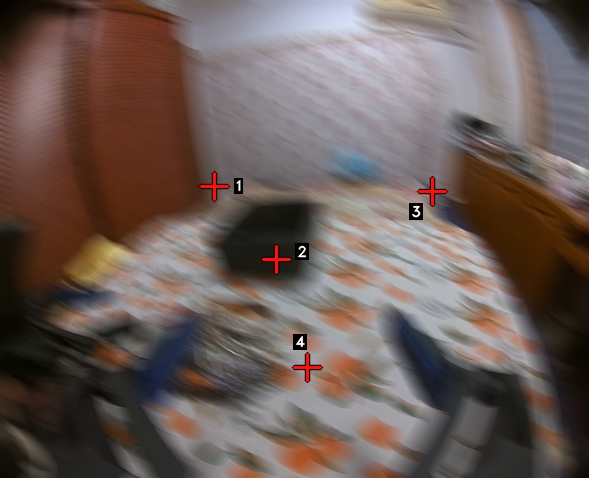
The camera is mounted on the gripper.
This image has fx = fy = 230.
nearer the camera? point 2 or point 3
Point 2
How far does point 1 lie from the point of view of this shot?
237.0 cm
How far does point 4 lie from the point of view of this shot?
17.8 cm
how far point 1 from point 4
246.5 cm
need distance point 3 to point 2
136.8 cm
